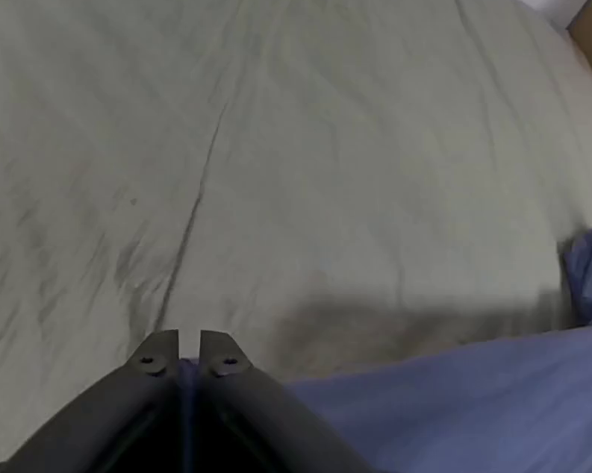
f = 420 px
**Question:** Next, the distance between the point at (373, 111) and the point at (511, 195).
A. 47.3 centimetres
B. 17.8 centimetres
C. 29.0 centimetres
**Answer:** B

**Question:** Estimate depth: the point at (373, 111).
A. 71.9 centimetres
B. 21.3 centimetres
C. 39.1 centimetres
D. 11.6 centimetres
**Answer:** C

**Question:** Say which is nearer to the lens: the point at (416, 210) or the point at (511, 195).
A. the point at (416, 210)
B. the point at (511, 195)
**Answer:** A

